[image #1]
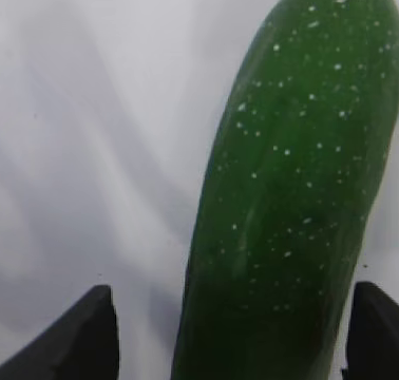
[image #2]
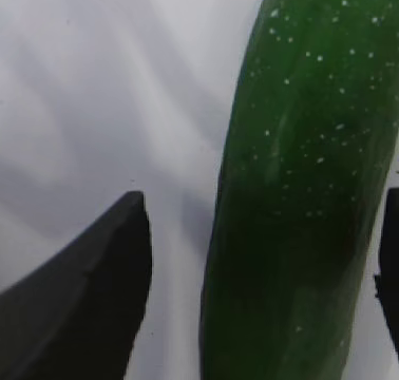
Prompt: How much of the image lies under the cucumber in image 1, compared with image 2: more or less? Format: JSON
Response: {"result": "less"}

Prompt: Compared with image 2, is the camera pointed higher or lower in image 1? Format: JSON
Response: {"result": "higher"}

